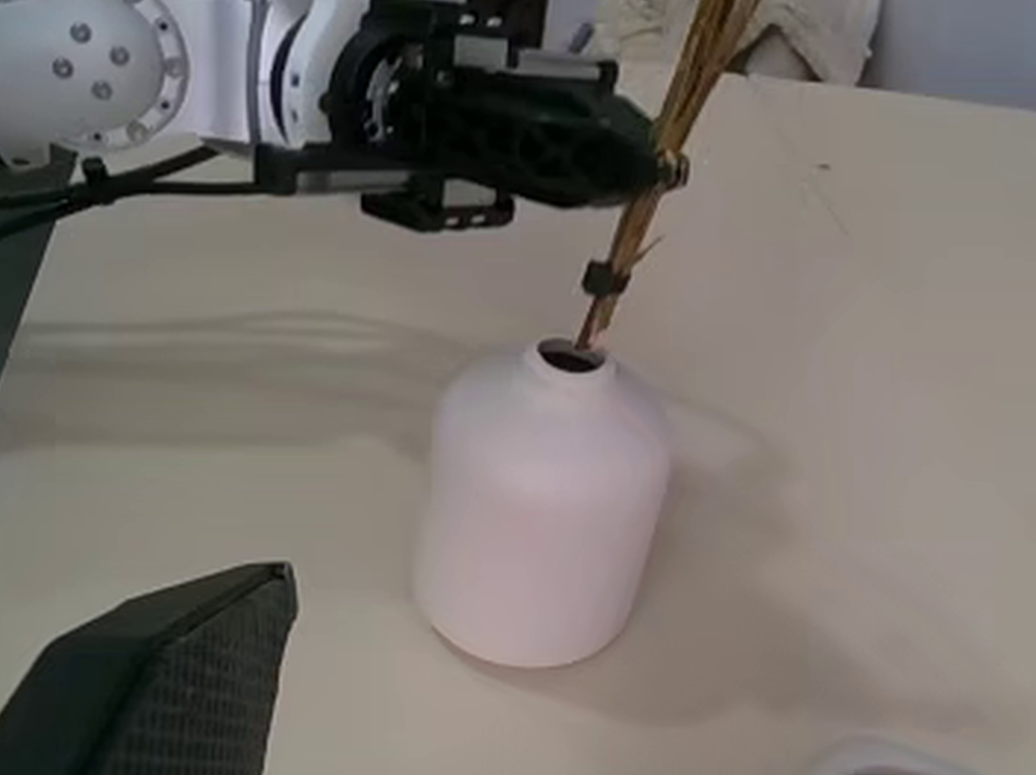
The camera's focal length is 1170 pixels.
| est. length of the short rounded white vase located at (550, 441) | 10.0 centimeters |
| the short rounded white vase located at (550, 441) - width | 6.6 centimeters |
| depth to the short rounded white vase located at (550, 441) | 31.4 centimeters |
